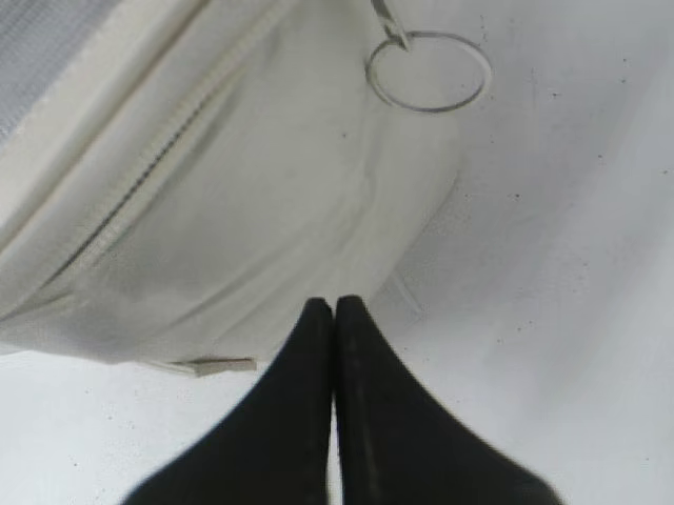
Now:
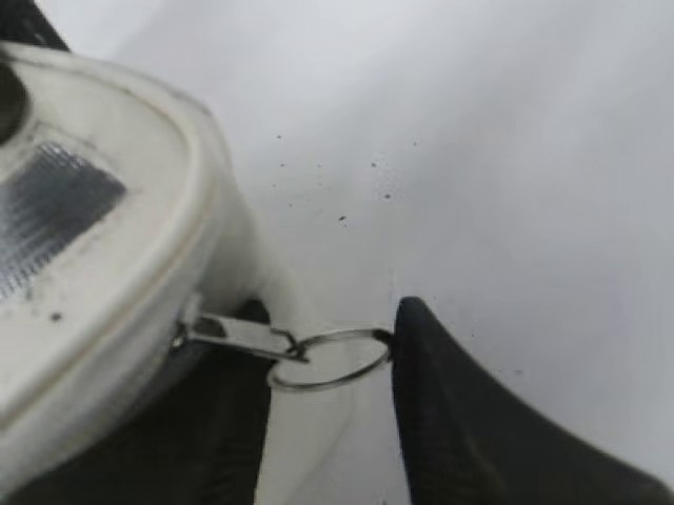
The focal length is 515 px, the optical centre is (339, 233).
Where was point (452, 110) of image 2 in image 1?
out of view
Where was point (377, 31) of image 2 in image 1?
out of view
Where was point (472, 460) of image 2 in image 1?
on the gripper
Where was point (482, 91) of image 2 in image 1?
out of view
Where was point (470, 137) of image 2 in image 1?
out of view
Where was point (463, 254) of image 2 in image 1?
out of view
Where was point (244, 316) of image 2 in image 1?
on the gripper
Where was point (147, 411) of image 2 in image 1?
on the gripper
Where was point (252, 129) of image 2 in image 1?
out of view
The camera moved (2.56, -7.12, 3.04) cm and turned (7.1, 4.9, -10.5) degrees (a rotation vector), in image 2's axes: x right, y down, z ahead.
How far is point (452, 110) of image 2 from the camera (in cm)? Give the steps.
Match in image 1: out of view, so can't triangulate
Estimated depth ≈ 19.2 cm
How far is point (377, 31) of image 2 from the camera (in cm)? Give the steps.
Match in image 1: out of view, so can't triangulate
Estimated depth ≈ 21.4 cm
